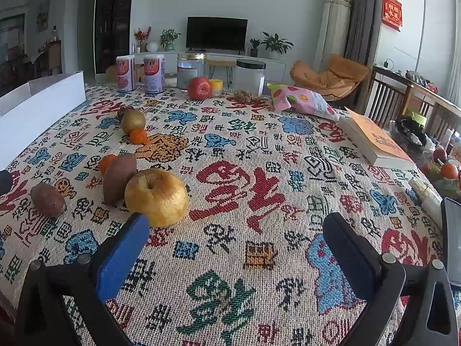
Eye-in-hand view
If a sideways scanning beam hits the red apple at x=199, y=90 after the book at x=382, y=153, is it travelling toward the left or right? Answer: Left.
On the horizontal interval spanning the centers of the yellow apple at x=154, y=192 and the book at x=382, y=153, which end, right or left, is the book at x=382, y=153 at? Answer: Right.
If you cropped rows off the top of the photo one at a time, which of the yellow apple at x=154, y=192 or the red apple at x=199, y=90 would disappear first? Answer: The red apple.
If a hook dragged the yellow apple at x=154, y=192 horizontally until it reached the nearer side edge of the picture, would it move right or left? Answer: Left.
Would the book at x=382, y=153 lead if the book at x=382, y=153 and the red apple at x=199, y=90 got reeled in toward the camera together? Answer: Yes.
